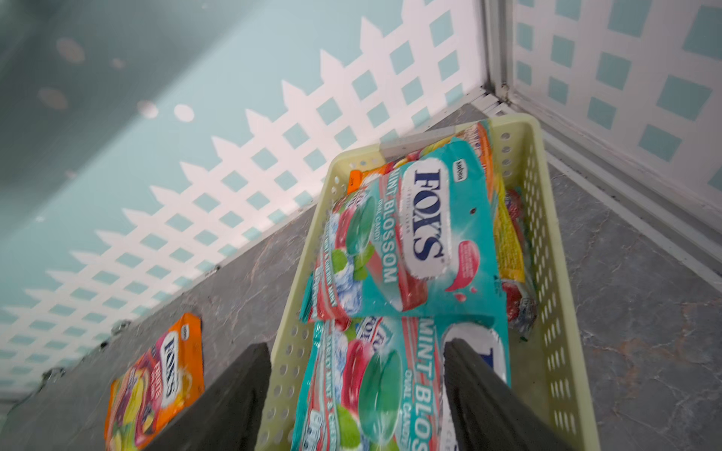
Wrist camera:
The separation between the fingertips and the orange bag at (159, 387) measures 415 mm.
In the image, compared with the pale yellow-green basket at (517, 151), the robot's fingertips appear lower.
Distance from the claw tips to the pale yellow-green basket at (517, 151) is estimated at 236 mm.
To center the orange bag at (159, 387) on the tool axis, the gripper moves 277 mm left and 268 mm down.
